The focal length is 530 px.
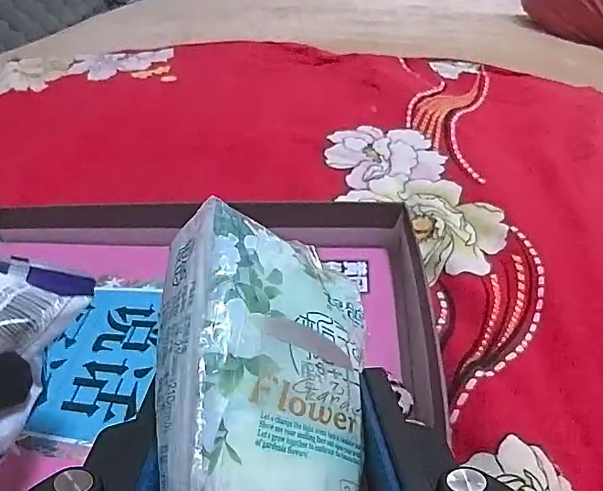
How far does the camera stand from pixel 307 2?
100.6 centimetres

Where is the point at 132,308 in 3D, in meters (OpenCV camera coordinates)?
(-0.096, 0.036, 0.289)

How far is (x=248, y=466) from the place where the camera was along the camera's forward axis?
0.268 ft

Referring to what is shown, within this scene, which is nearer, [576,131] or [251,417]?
[251,417]

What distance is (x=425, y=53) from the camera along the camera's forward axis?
2.307 ft

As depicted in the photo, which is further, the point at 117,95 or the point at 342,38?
the point at 342,38

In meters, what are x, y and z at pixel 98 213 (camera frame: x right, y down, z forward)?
(-0.137, -0.022, 0.340)

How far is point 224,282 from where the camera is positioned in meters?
0.101

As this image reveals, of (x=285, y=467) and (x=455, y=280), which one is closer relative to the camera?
(x=285, y=467)

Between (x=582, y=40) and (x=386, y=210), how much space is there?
779 mm

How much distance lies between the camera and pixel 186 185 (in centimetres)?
40.5

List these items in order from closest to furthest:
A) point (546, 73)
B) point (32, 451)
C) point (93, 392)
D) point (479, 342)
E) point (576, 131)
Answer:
point (32, 451) < point (93, 392) < point (479, 342) < point (576, 131) < point (546, 73)

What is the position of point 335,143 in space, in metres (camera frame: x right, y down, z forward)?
(0.029, -0.088, 0.448)

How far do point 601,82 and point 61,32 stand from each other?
98.9 centimetres

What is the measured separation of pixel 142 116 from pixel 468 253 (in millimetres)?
351

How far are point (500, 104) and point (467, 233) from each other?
24.5 cm

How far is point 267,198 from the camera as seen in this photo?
388 millimetres

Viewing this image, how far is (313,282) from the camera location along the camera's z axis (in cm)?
11.8

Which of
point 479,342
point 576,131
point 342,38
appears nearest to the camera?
point 479,342

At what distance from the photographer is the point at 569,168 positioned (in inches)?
16.06

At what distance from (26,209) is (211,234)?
296 mm

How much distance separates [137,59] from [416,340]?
1.833 ft

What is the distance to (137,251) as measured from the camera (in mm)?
336
